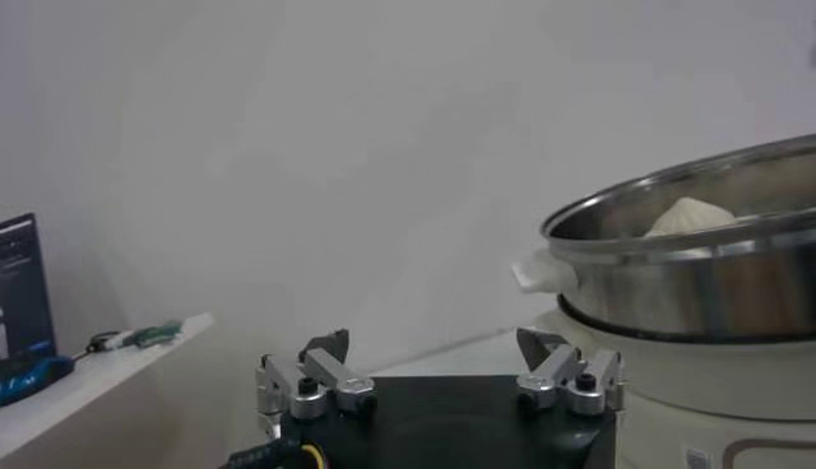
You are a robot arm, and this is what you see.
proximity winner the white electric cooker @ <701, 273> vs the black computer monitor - The white electric cooker.
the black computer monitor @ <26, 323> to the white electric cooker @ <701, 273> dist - 89.0 cm.
